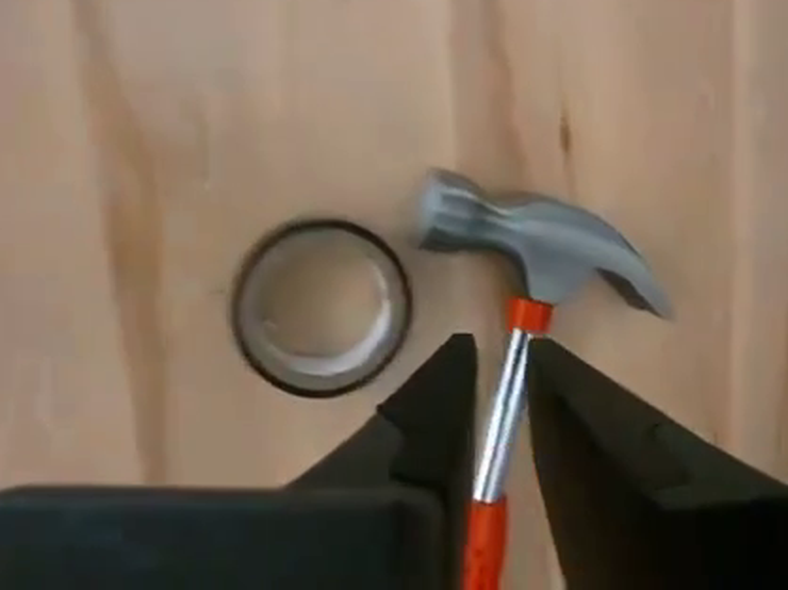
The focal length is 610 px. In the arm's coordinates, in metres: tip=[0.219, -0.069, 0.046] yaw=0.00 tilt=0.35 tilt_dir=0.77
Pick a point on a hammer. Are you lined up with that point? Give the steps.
Hammer: at (536, 261)
Going straight down, the gripper lands at: (430, 308)
Offset right in the image ≈ 0.023 m
Offset up in the image ≈ 0.014 m
Image right, in the arm's axes = (cos(yaw), sin(yaw)) = (cos(0.00), sin(0.00)) = (1.000, 0.000)
Image up, in the arm's axes = (-sin(yaw), cos(yaw)) = (0.000, 1.000)
Move = offset right × image right + offset up × image up = 0.023 × (1.000, 0.000) + 0.014 × (0.000, 1.000) = (0.023, 0.014) m
Target = tip + move = (0.219, -0.069) + (0.023, 0.014) = (0.242, -0.055) m
Length of the move = √(0.023² + 0.014²) = 0.027 m
Lined up (within 0.02 m)? 0.027 ≥ 0.02, so no
